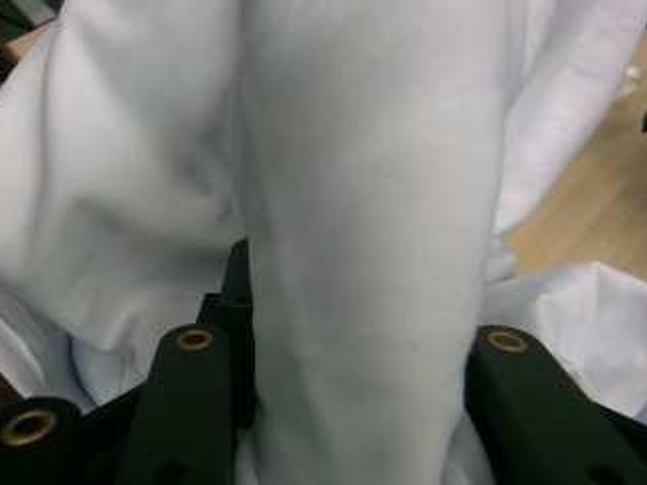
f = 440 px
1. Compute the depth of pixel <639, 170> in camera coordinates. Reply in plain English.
The z-distance from the camera to pixel <639, 170> is 41.4cm.
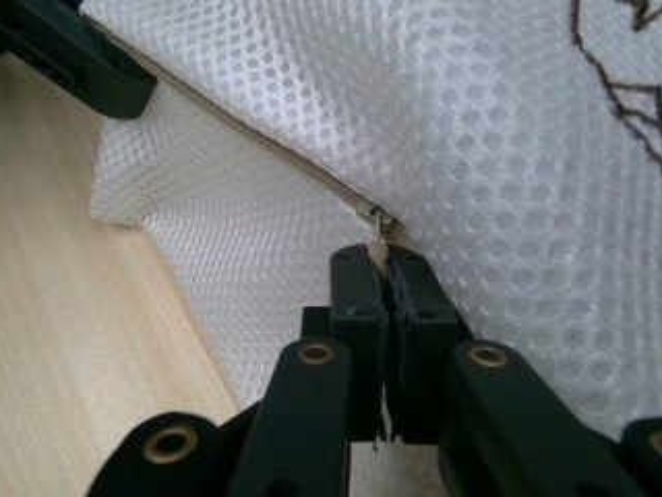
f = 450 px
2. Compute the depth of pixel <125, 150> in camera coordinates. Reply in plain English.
The z-distance from the camera to pixel <125, 150> is 15.7cm.
